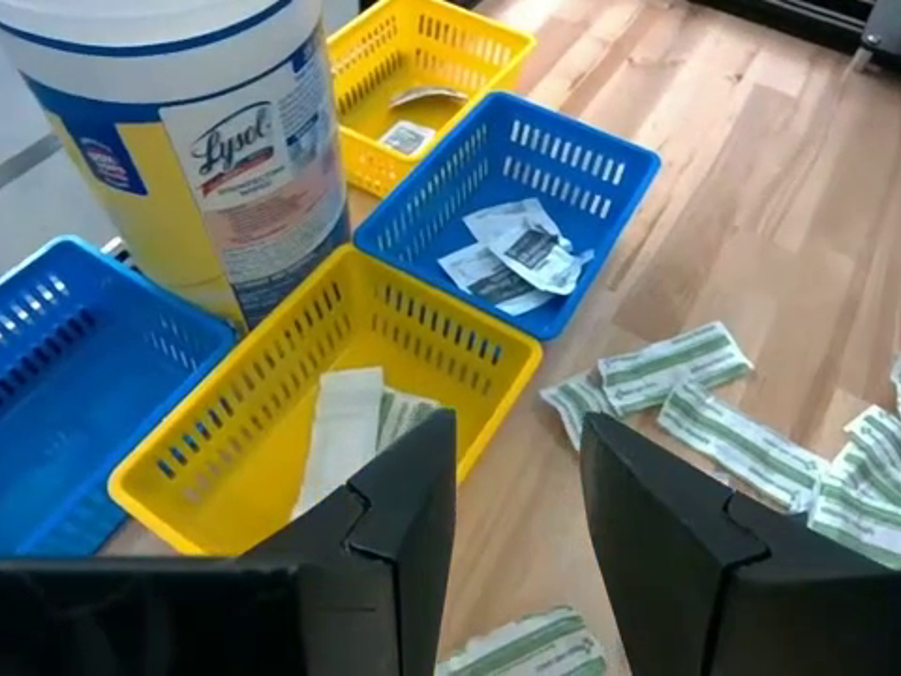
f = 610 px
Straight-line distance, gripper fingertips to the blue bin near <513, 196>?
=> Around 31.2 cm, I'd say.
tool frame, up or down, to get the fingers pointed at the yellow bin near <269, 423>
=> It's down in the gripper's frame.
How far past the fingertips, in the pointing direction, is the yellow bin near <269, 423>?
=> The yellow bin near <269, 423> is 17.1 cm ahead.
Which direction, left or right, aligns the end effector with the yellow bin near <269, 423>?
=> That's left.
